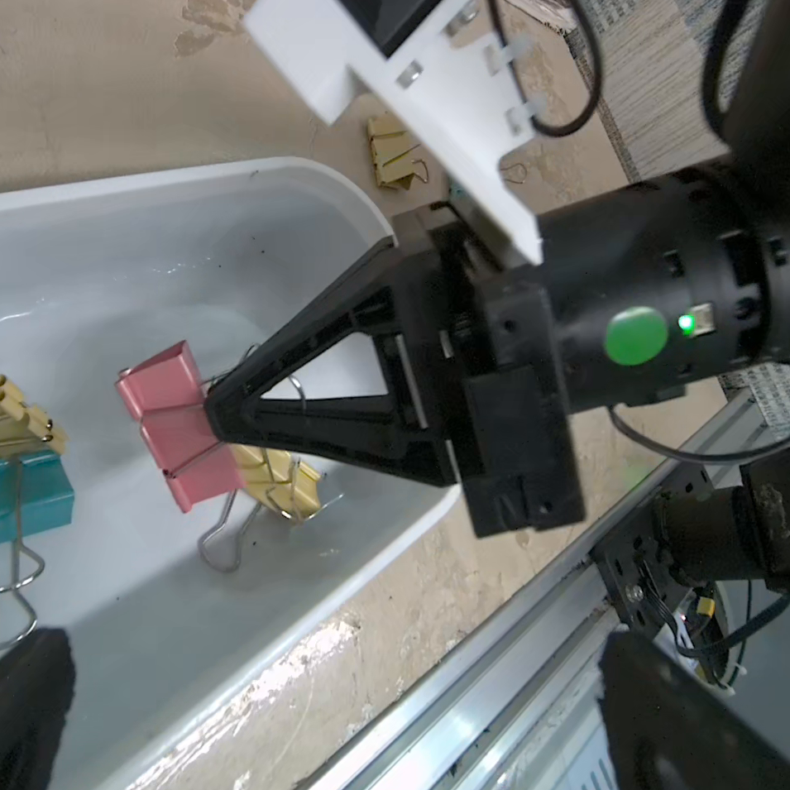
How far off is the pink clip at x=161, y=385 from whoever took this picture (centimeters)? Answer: 17.5 cm
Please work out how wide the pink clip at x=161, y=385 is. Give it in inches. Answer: 0.8 in
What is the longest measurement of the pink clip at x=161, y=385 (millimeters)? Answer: 48 mm
